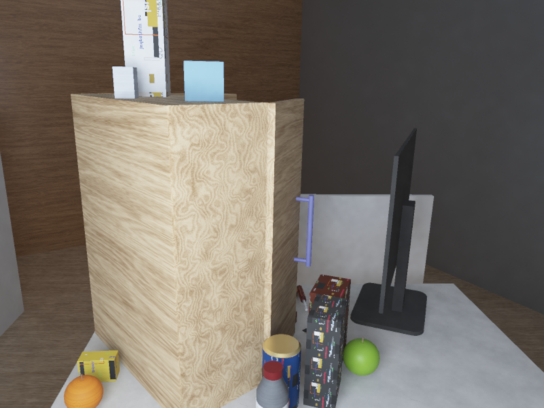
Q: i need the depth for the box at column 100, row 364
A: 819 millimeters
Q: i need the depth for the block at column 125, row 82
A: 724 millimeters
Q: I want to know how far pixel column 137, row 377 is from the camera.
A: 836 millimeters
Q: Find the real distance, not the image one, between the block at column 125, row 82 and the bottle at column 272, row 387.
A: 535 millimeters
